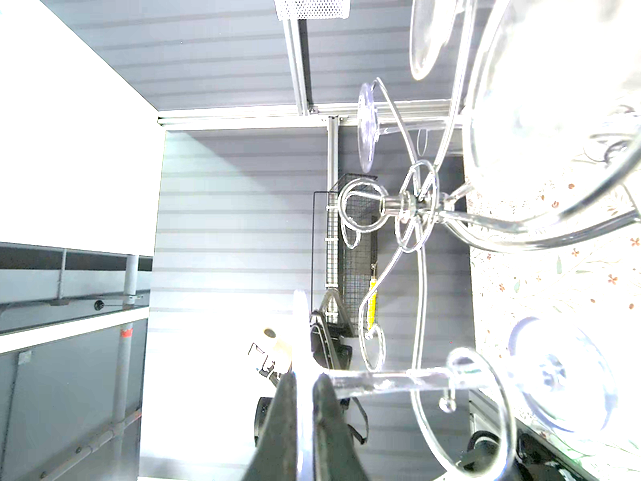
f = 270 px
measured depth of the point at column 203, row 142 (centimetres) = 86
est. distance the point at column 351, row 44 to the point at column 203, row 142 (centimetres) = 53
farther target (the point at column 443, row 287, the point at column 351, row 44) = point at column 443, row 287
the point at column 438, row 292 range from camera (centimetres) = 79
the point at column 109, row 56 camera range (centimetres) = 62
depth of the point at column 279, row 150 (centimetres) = 85
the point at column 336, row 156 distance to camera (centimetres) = 83
